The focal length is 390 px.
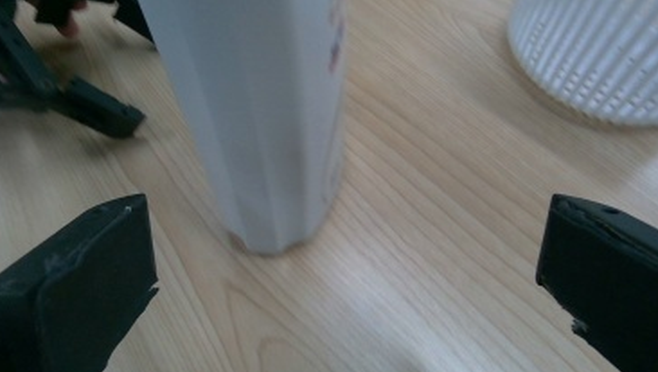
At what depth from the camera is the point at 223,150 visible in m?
0.128

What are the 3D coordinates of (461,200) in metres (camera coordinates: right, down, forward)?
(0.065, 0.007, 0.196)

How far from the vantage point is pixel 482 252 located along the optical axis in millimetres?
180

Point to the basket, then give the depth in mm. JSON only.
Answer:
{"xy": [612, 40], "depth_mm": 190}

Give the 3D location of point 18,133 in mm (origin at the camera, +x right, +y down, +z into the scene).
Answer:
(-189, -32, 227)

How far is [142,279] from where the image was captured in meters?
0.076

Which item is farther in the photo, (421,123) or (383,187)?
(421,123)

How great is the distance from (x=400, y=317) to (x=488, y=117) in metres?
0.129

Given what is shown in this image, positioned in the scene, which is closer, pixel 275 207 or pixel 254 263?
pixel 275 207

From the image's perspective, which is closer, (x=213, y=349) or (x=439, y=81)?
(x=213, y=349)

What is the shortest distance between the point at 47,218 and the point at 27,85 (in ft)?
0.218

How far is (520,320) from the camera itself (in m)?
0.163

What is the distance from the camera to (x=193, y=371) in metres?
0.151

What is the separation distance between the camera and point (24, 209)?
19.6cm

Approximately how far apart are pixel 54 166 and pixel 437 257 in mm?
212

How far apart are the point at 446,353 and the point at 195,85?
13.5 cm

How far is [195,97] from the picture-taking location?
113 millimetres

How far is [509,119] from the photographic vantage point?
0.744 feet
